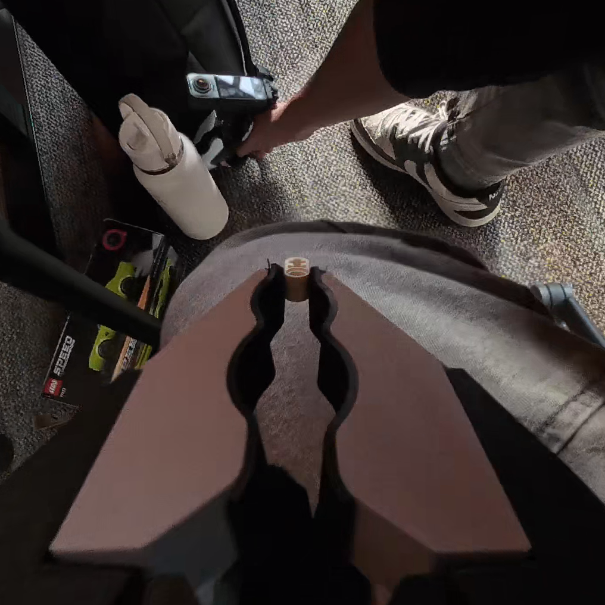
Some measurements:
- the white bottle at (177, 171) z distance from camera: 64.8 centimetres
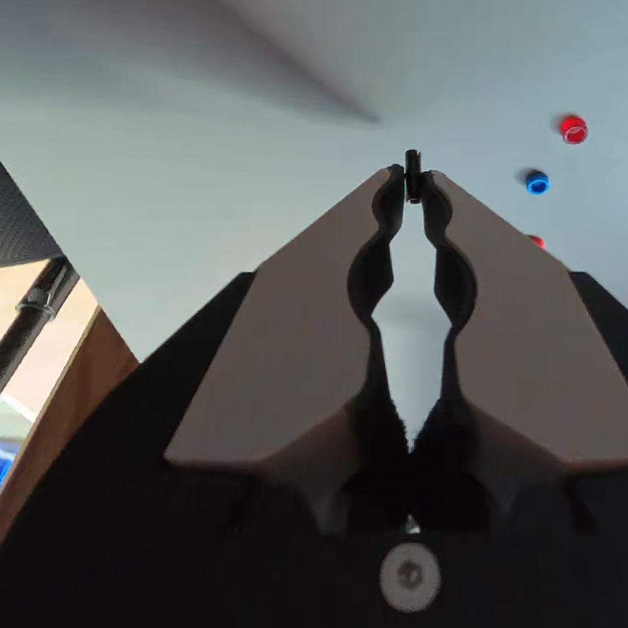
- the point at (468, 2) z distance from camera: 11.1 centimetres
